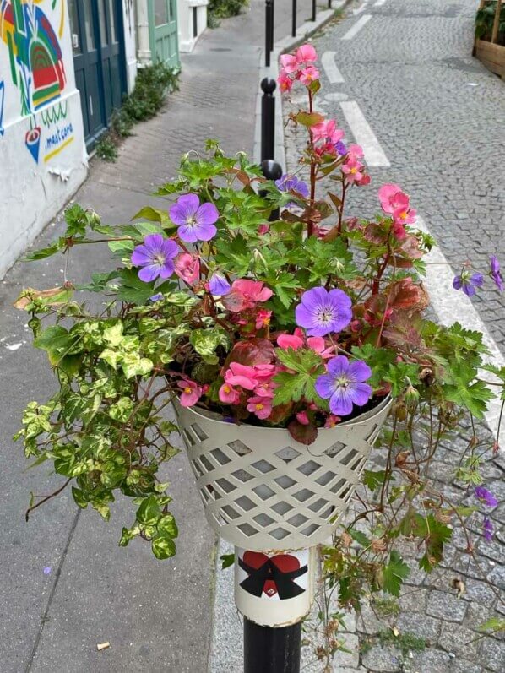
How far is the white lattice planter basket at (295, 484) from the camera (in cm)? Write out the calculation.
Edges: (174, 404), (390, 404)
Actual size ≈ 32.3 cm
Size in pixels = 390 − 174 = 216 px
Focal length ≈ 660 px
Distance from the camera = focal length × actual size / size in pixels = 660 × 32.3 / 216 = 98.7 cm
